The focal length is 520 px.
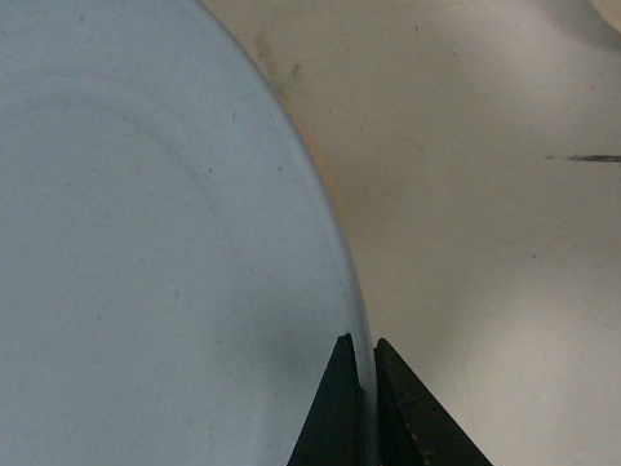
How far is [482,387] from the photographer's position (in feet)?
0.619

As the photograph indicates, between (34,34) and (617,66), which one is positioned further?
(617,66)

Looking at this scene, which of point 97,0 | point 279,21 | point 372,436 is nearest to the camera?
point 372,436

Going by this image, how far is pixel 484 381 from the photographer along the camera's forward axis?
0.189 m

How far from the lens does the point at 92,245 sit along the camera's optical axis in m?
0.142

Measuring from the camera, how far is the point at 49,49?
14.5cm

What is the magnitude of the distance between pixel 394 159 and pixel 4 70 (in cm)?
14.2

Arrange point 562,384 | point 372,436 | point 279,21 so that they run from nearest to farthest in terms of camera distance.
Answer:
point 372,436 < point 562,384 < point 279,21

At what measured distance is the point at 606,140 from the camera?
18.7cm

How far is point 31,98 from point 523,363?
0.610 ft

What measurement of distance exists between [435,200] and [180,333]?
11.7 cm

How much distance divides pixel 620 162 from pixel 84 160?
179mm

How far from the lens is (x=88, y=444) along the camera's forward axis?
14.5cm

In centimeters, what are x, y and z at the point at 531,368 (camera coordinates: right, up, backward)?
(7.9, -4.9, -18.5)

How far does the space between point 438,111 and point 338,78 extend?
47 mm

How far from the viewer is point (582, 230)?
185 mm

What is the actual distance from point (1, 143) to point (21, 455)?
0.098 meters

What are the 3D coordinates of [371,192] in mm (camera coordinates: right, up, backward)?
(25, 17, -213)

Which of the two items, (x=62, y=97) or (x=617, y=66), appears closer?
(x=62, y=97)

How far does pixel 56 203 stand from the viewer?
0.485ft

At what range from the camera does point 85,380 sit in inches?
5.67

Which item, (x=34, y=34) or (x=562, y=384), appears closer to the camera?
(x=34, y=34)

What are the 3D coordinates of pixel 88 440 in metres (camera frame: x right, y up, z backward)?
(-0.064, -0.060, -0.145)
